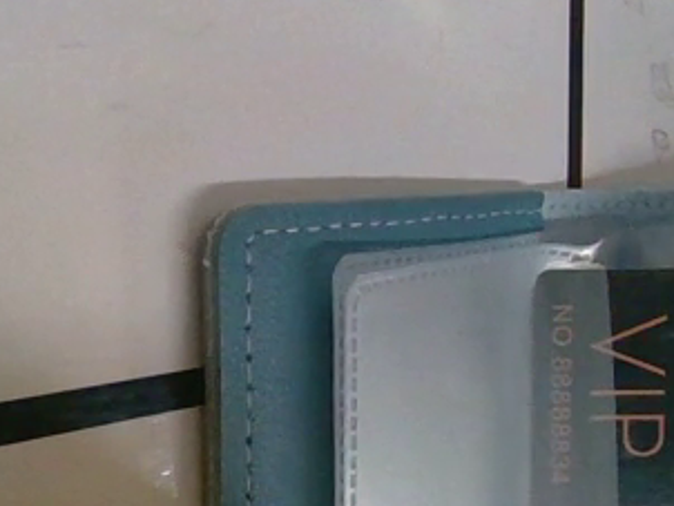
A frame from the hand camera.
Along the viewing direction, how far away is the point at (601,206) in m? Close to 0.130 metres.
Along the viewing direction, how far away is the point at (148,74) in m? Close to 0.084 metres.
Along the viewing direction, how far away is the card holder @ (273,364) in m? Close to 0.089 metres.
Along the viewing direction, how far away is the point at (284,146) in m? Close to 0.097 metres.
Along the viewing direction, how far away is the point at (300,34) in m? Close to 0.098 metres.
